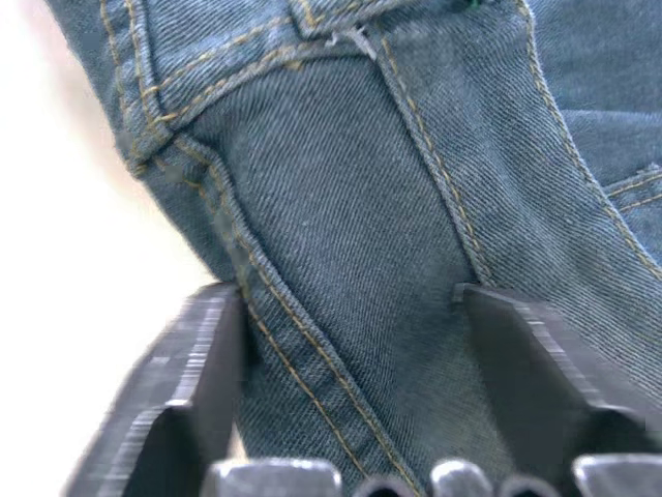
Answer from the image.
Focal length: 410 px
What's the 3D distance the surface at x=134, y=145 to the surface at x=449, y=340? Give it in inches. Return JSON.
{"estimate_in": 3.5}
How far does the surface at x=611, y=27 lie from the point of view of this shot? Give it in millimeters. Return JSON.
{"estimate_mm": 119}
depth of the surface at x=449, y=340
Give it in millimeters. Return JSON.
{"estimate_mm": 108}
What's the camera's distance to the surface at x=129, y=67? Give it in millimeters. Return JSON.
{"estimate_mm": 82}
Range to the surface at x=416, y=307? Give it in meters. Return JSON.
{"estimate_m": 0.103}
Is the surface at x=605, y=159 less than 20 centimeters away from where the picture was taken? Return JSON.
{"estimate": true}
